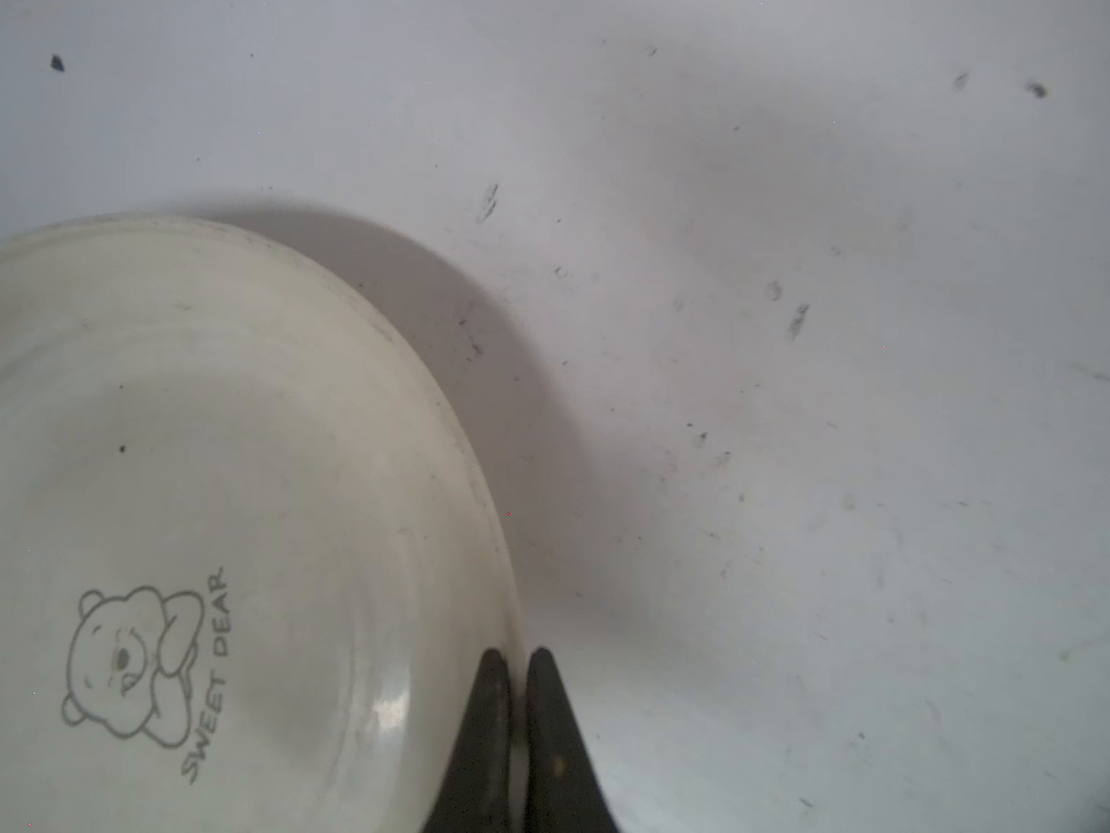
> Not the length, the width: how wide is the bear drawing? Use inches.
Around 1.3 in
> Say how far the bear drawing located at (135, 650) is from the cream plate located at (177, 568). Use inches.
Around 0.9 in
